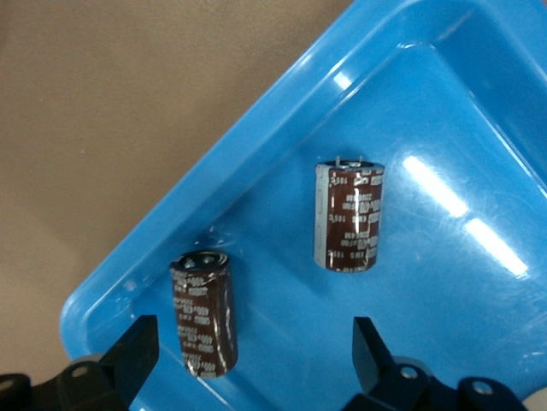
Is the tray near column 444, row 103 within a radius of 80 millimetres around the gripper fingertips? no
